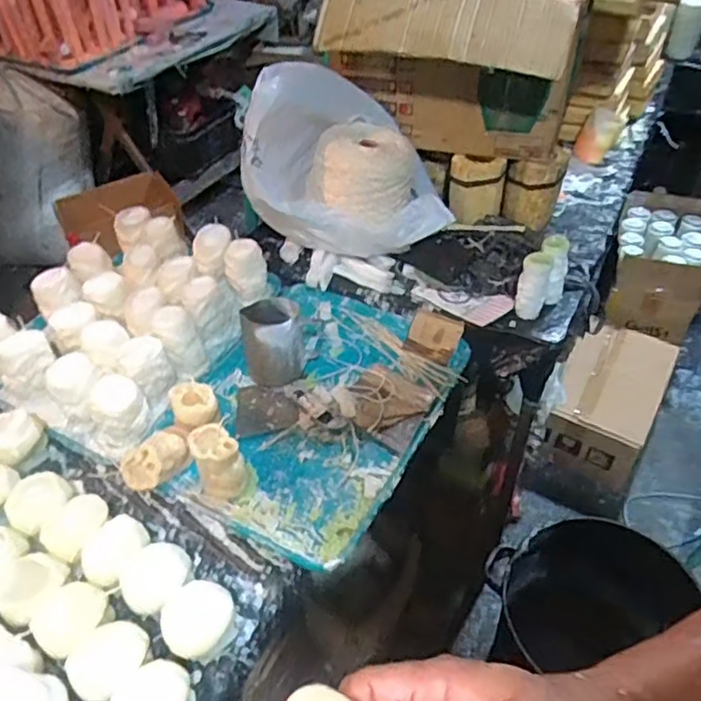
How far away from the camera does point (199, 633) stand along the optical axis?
0.66 metres

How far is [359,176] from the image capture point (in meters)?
0.95

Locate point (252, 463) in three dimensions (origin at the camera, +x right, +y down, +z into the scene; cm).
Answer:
(-13.5, 15.5, 84.9)

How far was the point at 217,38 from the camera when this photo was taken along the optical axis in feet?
6.58

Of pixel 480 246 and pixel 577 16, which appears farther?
pixel 480 246

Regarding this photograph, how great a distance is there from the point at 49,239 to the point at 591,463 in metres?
1.83

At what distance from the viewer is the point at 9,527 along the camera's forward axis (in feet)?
2.52

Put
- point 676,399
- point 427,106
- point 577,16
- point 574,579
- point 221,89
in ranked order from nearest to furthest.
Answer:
1. point 577,16
2. point 427,106
3. point 574,579
4. point 676,399
5. point 221,89

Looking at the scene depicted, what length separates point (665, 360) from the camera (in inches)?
65.59

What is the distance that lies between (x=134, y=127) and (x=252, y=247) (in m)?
1.34

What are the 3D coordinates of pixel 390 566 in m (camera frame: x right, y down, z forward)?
(0.086, 0.457, 1.312)

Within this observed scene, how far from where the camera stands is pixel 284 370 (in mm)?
911

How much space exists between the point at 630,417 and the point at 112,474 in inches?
47.53

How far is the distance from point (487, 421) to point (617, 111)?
0.72 m

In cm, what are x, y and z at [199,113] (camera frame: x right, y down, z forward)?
(-55.1, -86.3, 225.0)

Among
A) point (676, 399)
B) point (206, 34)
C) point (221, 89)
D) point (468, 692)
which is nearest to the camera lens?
point (468, 692)

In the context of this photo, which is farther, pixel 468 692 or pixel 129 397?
pixel 129 397

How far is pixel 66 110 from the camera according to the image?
205.7 cm

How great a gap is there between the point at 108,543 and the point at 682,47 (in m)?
1.77

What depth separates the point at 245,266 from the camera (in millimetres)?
1035

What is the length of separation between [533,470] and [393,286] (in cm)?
79.1

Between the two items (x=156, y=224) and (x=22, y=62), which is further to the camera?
(x=22, y=62)

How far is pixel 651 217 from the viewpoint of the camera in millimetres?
1785
